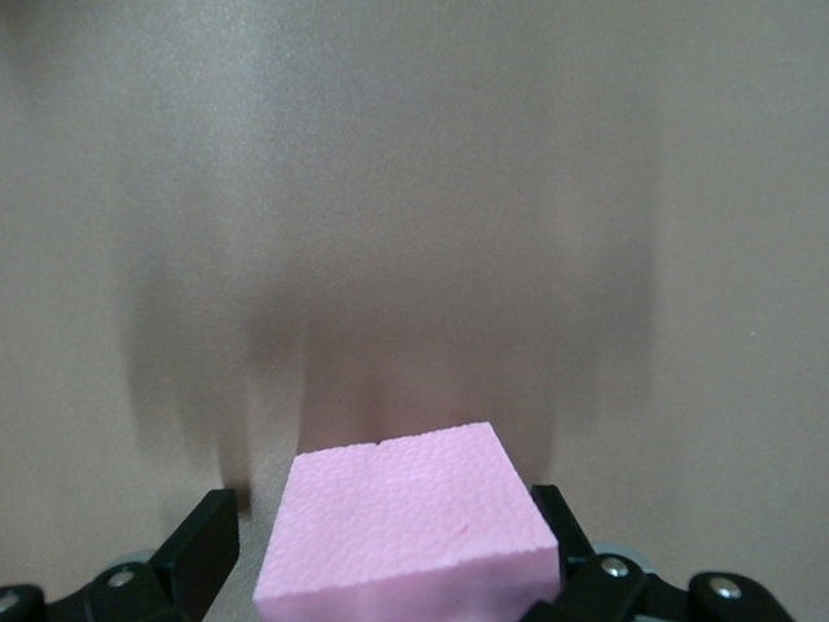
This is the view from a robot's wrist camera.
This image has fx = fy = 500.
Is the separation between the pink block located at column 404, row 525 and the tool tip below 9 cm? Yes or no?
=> yes
